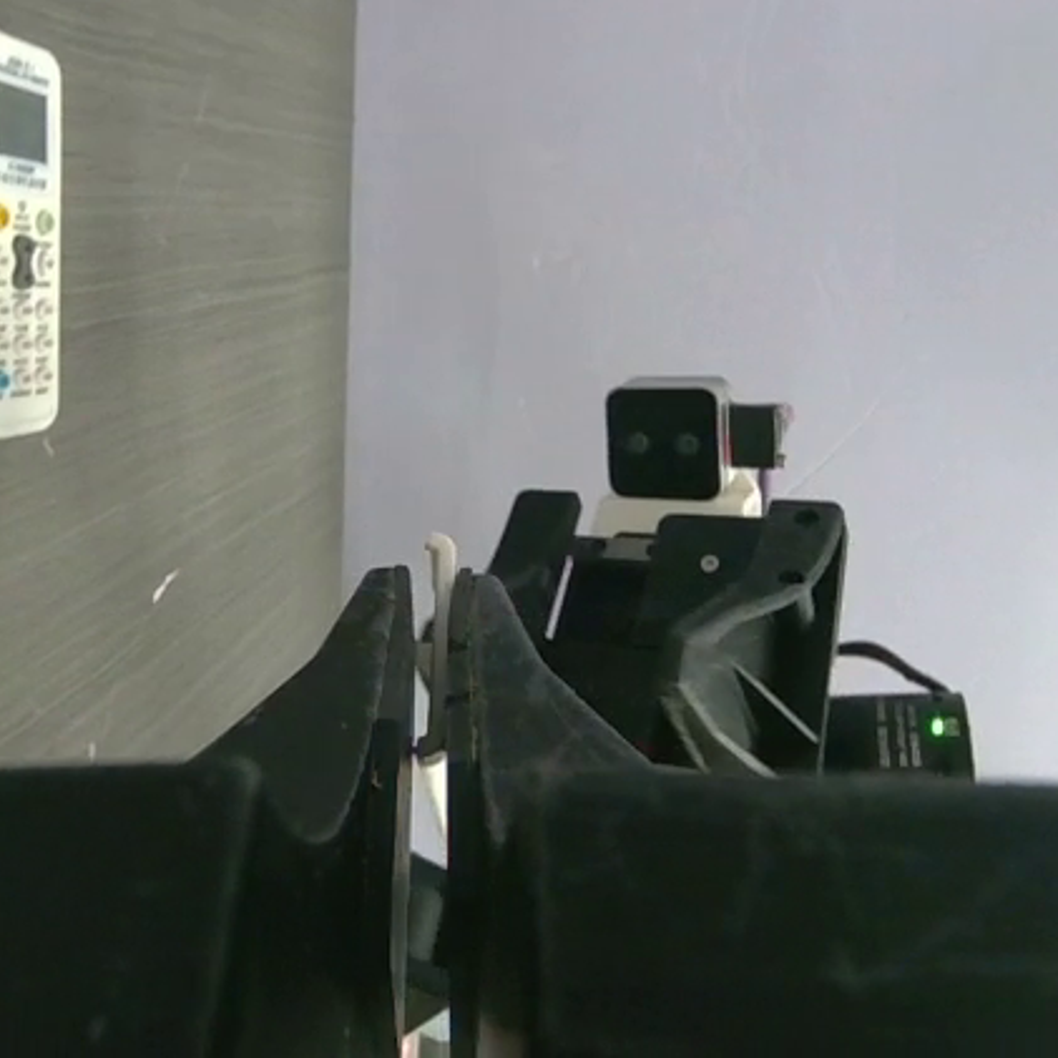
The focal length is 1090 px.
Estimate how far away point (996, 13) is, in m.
0.688
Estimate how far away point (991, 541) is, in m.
0.755
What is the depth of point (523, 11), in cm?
74.0
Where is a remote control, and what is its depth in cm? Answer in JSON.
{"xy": [1, 139], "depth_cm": 34.8}
